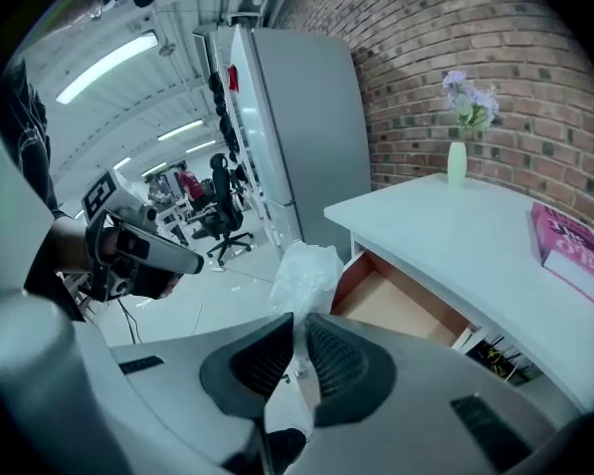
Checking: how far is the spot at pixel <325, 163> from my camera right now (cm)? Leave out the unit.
69.7
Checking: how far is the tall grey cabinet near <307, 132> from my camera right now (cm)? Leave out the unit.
60.4
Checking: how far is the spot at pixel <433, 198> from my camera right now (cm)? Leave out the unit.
29.5
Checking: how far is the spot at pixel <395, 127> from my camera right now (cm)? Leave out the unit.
60.0
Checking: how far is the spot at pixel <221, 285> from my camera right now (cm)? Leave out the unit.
138.4
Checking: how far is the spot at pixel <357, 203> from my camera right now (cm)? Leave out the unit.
34.4
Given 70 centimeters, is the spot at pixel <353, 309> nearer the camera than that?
yep
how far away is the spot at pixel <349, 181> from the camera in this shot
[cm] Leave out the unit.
79.4
